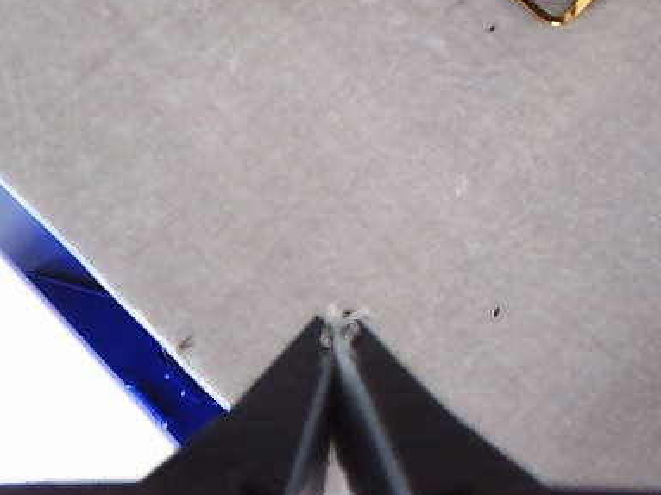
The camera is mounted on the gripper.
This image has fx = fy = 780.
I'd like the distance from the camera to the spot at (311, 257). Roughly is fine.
about 42 centimetres
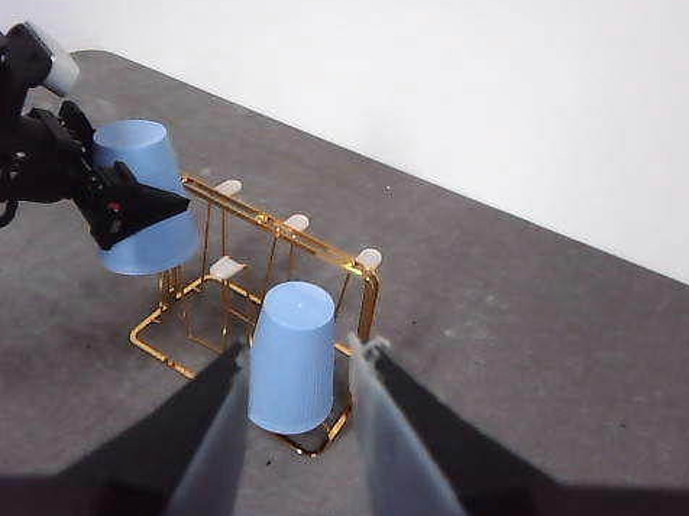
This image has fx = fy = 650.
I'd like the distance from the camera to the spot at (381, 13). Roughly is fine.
about 86 centimetres
